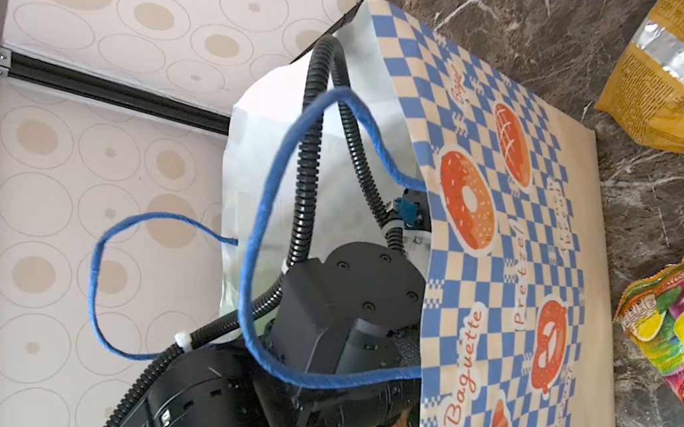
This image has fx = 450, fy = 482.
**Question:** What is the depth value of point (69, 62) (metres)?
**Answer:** 0.847

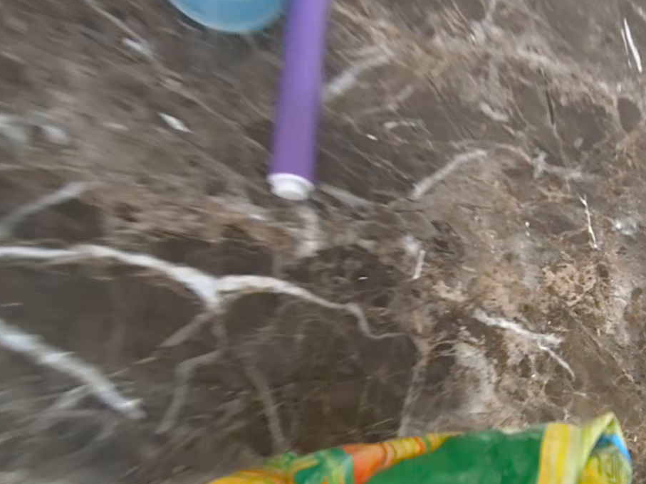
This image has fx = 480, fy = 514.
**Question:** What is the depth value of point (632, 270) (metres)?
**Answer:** 0.217

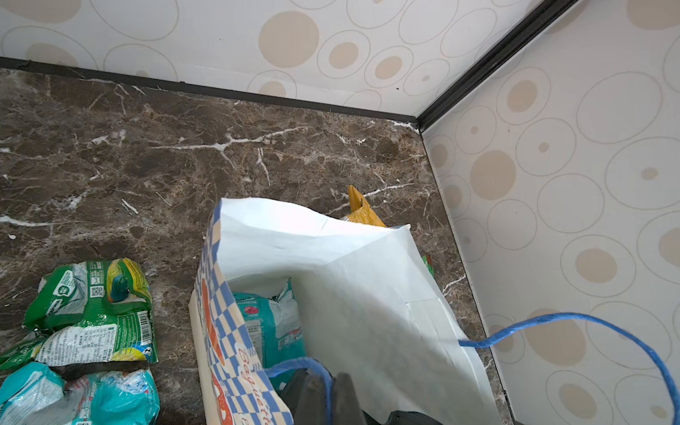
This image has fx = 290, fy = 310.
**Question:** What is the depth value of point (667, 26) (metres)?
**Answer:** 0.466

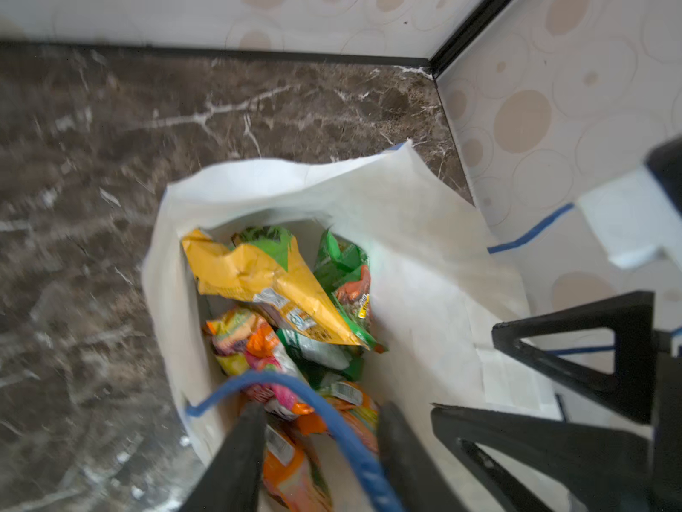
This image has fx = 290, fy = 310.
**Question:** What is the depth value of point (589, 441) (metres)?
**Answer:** 0.100

